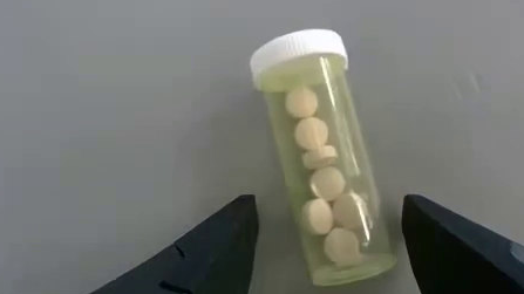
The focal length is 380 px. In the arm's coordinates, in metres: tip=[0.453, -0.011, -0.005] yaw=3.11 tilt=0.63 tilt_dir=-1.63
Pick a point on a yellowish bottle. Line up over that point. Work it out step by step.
Yellowish bottle: at (321, 187)
Where the gripper would land: (337, 216)
Error right in the picture: about -0.005 m
Error up in the picture: about 0.006 m
Picture right, in the arm's axes = (cos(yaw), sin(yaw)) = (cos(3.11), sin(3.11)) = (-1.000, 0.032)
Picture up, in the arm's axes = (-sin(yaw), cos(yaw)) = (-0.032, -1.000)
Move = error right * picture right + error up * picture up = -0.005 * (-1.000, 0.032) + 0.006 * (-0.032, -1.000) = (0.005, -0.006) m
Goal = tip + move = (0.453, -0.011) + (0.005, -0.006) = (0.458, -0.017) m
Distance to move = sqrt(0.005^2 + (-0.006)^2) = 0.008 m
Lined up before the move (within 0.02 m)? 0.008 < 0.02, so yes
